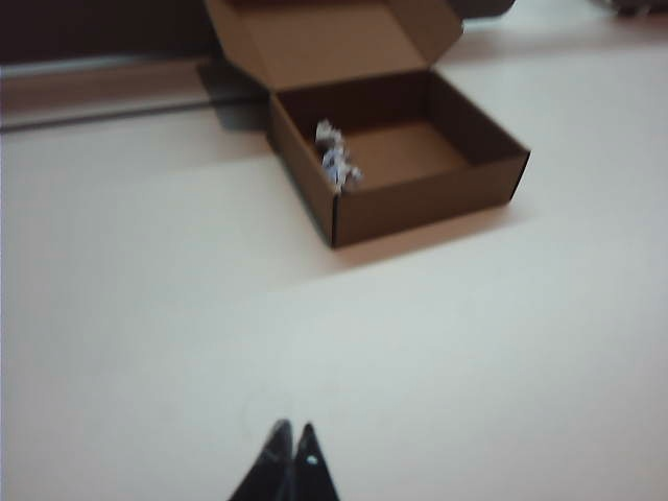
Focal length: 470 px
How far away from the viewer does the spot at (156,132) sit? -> 56 centimetres, roughly.
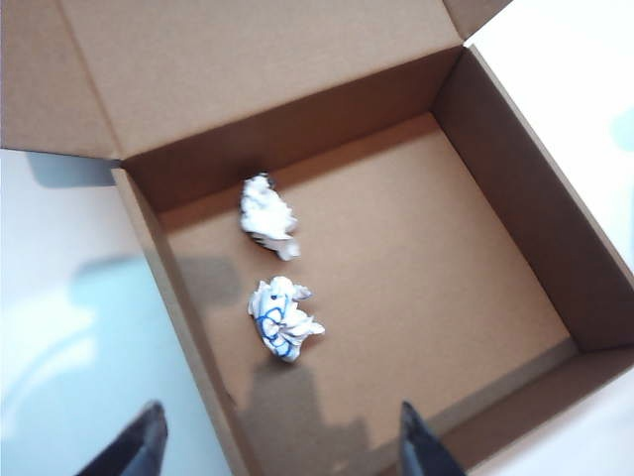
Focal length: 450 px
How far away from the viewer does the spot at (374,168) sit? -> 30 centimetres, roughly.
